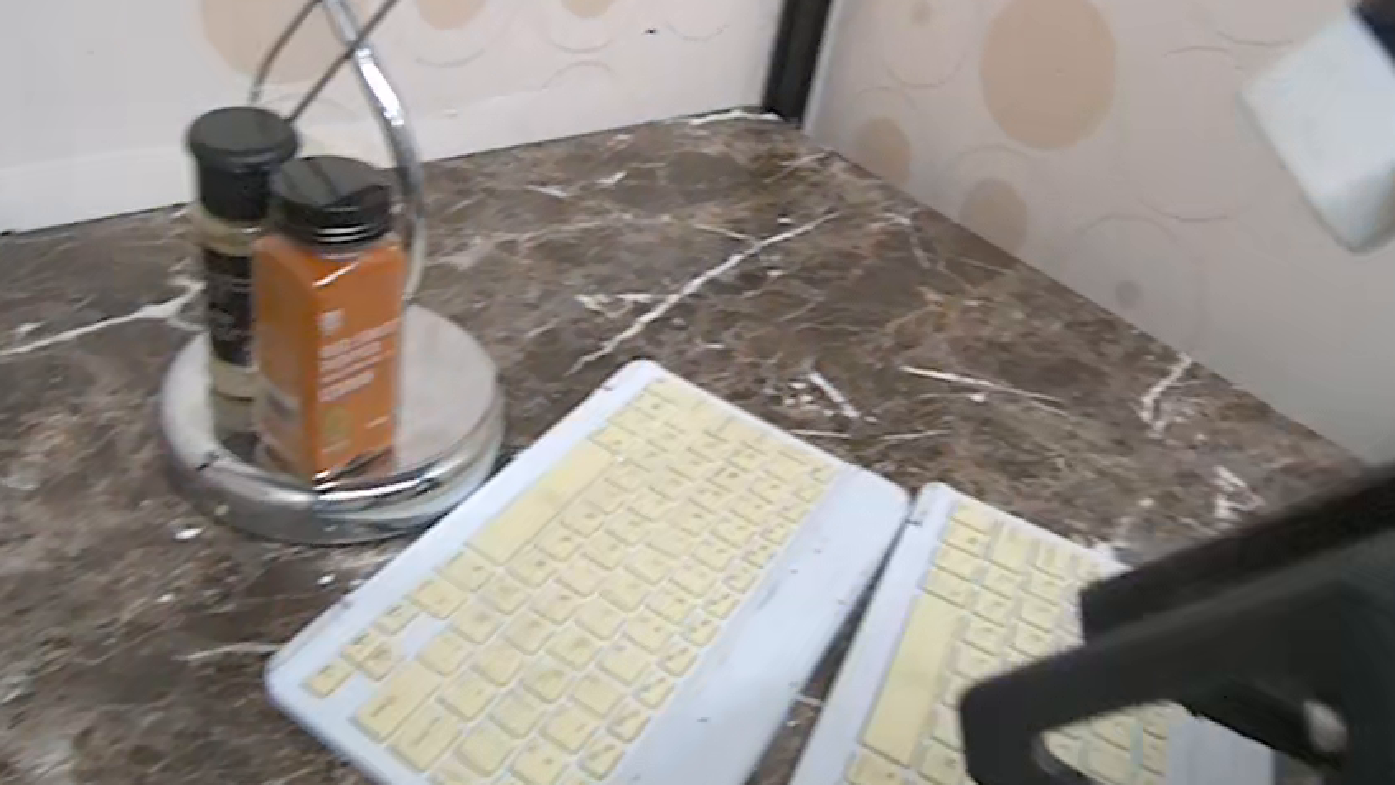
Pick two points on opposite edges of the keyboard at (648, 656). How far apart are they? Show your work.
True size ≈ 14.8 cm
Edge pixels: (436, 525), (774, 734)
Apparent size = sqrt((774 - 436)^2 + (734 - 525)^2) = 397 px
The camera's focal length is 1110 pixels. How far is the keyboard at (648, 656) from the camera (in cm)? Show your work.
Distance = focal length * true size / apparent size = 1110 * 14.8 / 397 = 41.4 cm
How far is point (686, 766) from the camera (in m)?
0.363
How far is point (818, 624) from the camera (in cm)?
42.4
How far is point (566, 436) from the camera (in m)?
0.498
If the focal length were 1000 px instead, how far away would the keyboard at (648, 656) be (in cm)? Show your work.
Distance = focal length * true size / apparent size = 1000 * 14.8 / 397 = 37.3 cm
